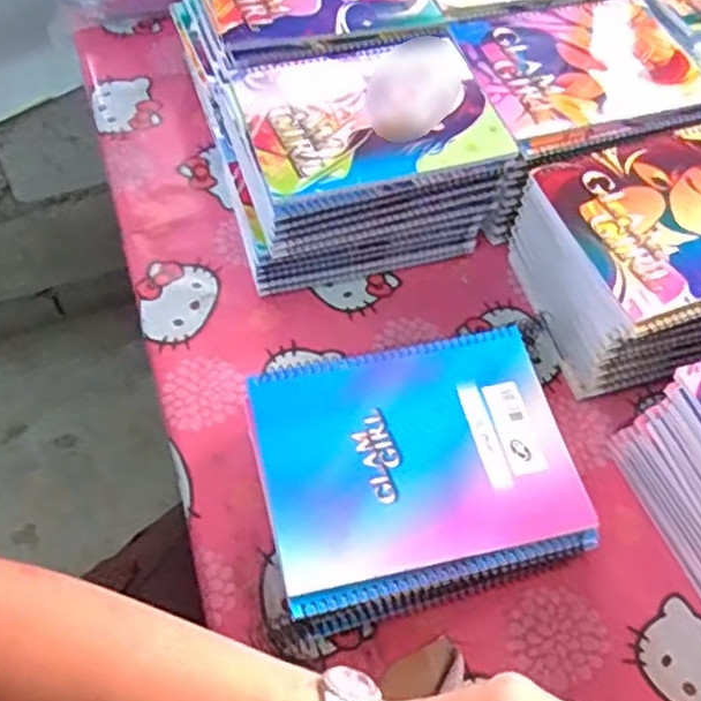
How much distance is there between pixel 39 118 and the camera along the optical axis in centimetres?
105.3

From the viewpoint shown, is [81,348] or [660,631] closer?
[660,631]

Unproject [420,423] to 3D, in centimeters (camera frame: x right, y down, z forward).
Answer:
(4.6, 4.8, 51.8)

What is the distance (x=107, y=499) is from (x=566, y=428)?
0.904 meters

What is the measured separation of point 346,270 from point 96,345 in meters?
0.896

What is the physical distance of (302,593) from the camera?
46.2 centimetres

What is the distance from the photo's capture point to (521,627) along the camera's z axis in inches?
21.07

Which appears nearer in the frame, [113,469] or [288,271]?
[288,271]

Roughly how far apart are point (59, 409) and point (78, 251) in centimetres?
27.8

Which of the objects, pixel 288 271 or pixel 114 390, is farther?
pixel 114 390

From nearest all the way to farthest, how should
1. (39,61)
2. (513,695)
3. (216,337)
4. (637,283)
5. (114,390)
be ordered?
(513,695), (637,283), (216,337), (39,61), (114,390)

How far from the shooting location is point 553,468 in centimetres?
50.9

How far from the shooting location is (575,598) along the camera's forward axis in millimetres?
547

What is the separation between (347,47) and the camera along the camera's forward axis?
0.650m

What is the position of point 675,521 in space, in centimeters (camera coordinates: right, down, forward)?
(23.0, 12.0, 55.8)

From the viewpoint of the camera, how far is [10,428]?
1307mm

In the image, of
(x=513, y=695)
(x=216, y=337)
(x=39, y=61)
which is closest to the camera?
(x=513, y=695)

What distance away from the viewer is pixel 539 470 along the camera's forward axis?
0.508 metres

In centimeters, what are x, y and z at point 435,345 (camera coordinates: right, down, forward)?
(6.0, -0.4, 54.8)

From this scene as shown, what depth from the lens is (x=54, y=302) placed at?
135.1cm

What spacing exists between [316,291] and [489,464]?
0.231m

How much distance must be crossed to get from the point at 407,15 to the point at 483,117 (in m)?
0.144

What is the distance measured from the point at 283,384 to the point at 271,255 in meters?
0.126
